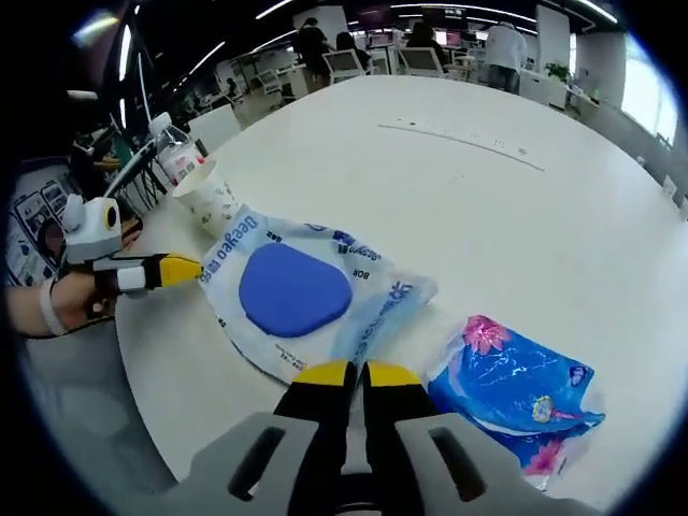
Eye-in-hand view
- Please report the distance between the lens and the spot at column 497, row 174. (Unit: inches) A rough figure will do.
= 9
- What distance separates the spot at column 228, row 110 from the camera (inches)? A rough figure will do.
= 56
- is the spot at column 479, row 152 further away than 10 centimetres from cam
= yep
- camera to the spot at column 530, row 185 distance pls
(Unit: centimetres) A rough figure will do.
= 21
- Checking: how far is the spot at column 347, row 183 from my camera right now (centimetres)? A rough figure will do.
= 26
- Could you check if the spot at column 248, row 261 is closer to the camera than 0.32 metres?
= yep
